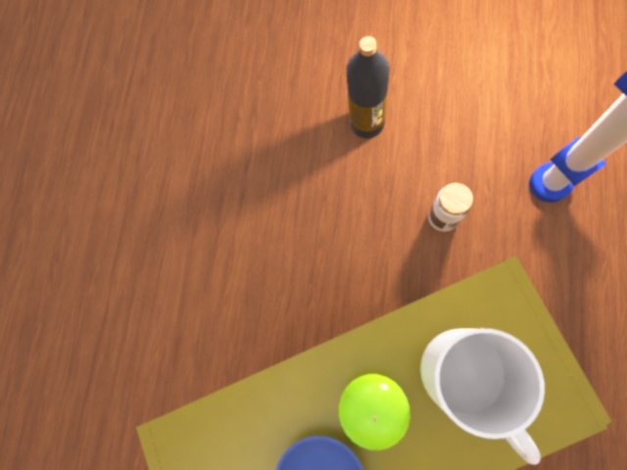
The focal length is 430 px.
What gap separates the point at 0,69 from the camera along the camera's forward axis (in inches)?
50.15

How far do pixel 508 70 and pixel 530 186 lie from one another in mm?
313

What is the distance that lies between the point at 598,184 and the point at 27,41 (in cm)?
160.2

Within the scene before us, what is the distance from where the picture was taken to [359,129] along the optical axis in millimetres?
1054

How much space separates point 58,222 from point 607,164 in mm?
1374

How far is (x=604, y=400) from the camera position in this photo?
2.954 feet

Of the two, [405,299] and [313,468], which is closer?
[313,468]

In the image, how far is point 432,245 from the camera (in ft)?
3.322

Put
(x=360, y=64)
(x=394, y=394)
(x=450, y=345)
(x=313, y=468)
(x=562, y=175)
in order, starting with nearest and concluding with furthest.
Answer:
(x=450, y=345)
(x=394, y=394)
(x=313, y=468)
(x=360, y=64)
(x=562, y=175)

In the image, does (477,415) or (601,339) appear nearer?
(477,415)

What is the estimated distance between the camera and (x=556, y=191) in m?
0.971

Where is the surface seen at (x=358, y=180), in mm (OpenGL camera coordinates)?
(110, 135, -1069)

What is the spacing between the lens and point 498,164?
1.036 meters

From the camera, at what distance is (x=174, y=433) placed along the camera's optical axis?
1.439 feet

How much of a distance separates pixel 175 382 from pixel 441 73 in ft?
3.293

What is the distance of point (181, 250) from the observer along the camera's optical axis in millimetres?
1084

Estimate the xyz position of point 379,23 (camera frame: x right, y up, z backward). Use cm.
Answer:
(17.7, 56.9, -115.7)
